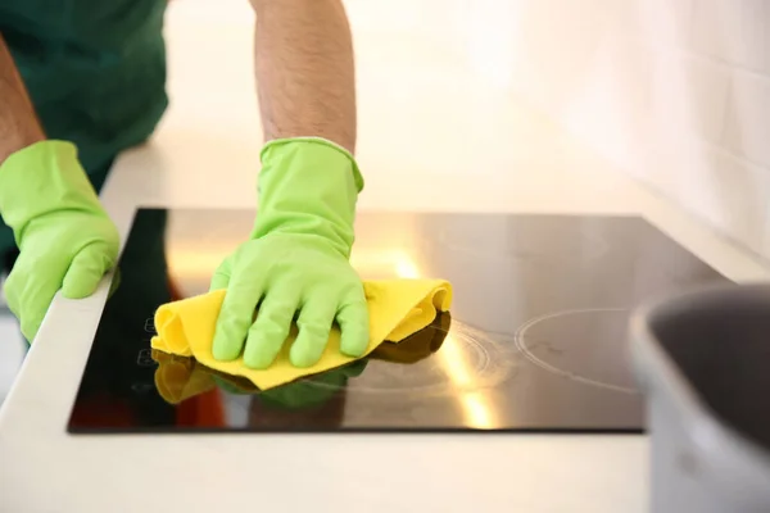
<question>20 cm wide hole, the green rubber glove at (295, 259) pass or not
Answer in JSON.</question>
<answer>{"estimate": true}</answer>
<question>What is the length of the folded yellow rag at (385, 323) at its widest or tallest, whichever is longer (cm)? Answer in JSON.</question>
<answer>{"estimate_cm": 25}</answer>
<question>The black induction cooktop at (427, 378) — how long is it (cm)? Answer in JSON.</question>
<answer>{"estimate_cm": 55}</answer>
<question>the depth at the black induction cooktop at (427, 378) (cm)? Answer in JSON.</question>
<answer>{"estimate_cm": 118}</answer>
<question>How far does the black induction cooktop at (427, 378) sit from the green rubber glove at (295, 259) (cm)? Answer in JSON.</question>
<answer>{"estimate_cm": 18}</answer>
